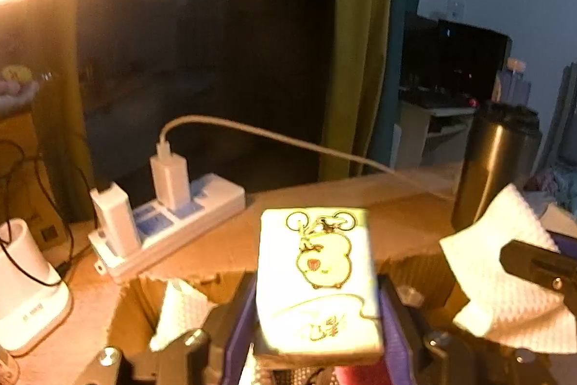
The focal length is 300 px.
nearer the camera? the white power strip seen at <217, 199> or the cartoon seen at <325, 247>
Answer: The cartoon is closer.
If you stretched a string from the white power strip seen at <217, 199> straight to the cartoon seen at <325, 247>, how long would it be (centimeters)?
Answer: Best guess: 25.0 centimeters.
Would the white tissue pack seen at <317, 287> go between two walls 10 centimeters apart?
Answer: Yes.
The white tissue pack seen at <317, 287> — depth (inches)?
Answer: Roughly 4.1 inches.
